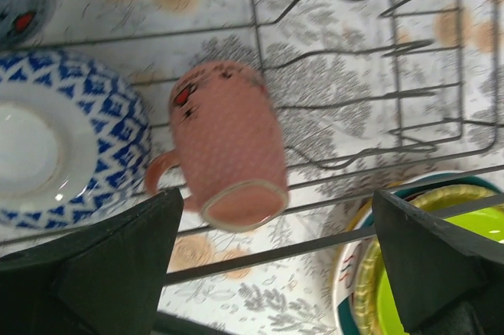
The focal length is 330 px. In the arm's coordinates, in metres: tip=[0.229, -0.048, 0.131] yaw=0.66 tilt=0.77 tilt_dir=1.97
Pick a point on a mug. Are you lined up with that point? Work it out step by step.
Mug: at (226, 132)
Going straight down, the gripper lands at: (268, 190)
Gap right in the picture ≈ -0.019 m
Gap up in the picture ≈ 0.028 m
Picture right, in the arm's axes = (cos(yaw), sin(yaw)) = (cos(0.66), sin(0.66)) = (0.790, 0.613)
Picture up, in the arm's axes = (-sin(yaw), cos(yaw)) = (-0.613, 0.790)
Move = gap right · picture right + gap up · picture up = -0.019 · (0.790, 0.613) + 0.028 · (-0.613, 0.790) = (-0.032, 0.010) m
Goal = tip + move = (0.229, -0.048) + (-0.032, 0.010) = (0.197, -0.038) m
Distance to move = √((-0.032)² + 0.010²) = 0.034 m
Lined up (within 0.02 m)? 0.034 ≥ 0.02, so no
